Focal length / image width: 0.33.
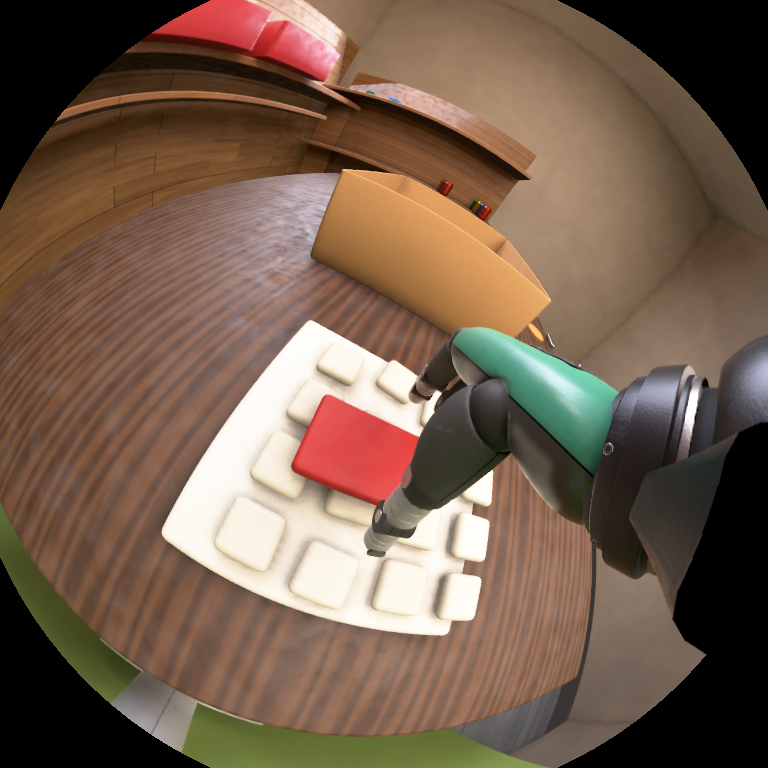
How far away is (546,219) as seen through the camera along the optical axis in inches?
70.72

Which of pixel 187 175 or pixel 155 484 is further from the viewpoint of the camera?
pixel 187 175

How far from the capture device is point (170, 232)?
1.116 ft

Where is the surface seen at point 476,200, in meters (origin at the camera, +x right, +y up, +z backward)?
(0.688, 1.364, -1.456)

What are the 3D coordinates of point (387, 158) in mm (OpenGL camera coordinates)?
(27, 1753, -1425)

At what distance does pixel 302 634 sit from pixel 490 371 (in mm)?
269

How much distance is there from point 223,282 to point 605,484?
18.59 inches

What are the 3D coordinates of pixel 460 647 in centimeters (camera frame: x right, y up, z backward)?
(9.2, -31.8, -17.6)

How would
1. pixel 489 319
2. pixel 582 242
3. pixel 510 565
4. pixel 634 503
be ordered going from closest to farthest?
pixel 634 503
pixel 510 565
pixel 489 319
pixel 582 242

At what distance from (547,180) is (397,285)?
256.0 centimetres

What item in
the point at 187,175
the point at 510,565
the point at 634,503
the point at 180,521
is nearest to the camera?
the point at 634,503

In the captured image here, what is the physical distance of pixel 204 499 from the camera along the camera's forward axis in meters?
0.163

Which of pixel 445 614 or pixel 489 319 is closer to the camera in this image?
pixel 445 614

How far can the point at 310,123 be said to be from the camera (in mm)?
1167

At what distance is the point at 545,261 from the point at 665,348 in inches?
65.48

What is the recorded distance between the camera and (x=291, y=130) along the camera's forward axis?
108.7cm

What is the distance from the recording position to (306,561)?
6.48 inches

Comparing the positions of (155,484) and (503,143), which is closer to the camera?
(155,484)

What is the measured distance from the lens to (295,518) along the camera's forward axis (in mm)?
193

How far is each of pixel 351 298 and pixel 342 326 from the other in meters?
0.085

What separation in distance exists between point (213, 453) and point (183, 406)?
0.259 ft

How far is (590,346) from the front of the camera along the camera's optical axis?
100.09 inches

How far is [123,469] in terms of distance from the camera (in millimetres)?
146
